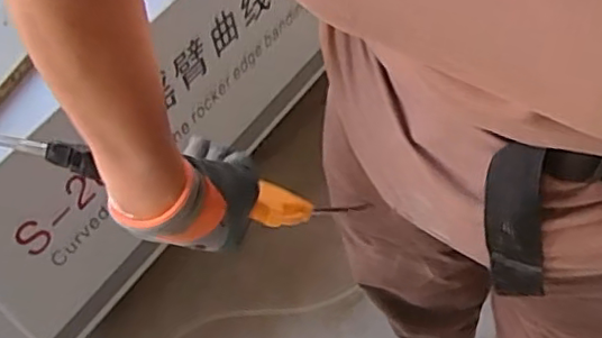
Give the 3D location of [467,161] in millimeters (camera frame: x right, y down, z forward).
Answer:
(94, -4, 370)

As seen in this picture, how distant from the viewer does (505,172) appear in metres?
0.350

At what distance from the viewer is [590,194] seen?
1.156 ft

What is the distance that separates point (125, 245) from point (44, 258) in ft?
0.530

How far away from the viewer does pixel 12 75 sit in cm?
91.1

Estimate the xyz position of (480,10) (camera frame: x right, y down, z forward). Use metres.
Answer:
(0.061, -0.053, 0.227)

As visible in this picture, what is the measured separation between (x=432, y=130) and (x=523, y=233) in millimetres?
77

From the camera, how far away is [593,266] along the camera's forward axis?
0.391 m

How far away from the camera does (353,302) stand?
1.325 m

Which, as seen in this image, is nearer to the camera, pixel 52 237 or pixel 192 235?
pixel 192 235

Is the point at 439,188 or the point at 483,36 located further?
the point at 439,188

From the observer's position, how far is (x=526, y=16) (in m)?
0.216

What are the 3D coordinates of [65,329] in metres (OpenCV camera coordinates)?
(-0.400, 0.275, 1.134)

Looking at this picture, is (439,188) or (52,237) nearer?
(439,188)

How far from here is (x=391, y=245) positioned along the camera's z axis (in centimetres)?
68.3

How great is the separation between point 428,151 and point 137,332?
3.373 feet

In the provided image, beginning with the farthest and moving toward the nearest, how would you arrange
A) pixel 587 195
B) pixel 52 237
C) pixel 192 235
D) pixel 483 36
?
pixel 52 237
pixel 192 235
pixel 587 195
pixel 483 36

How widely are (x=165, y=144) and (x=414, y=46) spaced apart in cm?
22.6

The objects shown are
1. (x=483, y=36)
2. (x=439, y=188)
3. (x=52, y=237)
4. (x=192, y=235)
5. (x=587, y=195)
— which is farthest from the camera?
(x=52, y=237)

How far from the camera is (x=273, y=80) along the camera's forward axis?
1.328m

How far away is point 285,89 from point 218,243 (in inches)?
35.83

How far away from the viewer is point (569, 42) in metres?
0.212

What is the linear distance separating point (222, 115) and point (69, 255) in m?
0.368
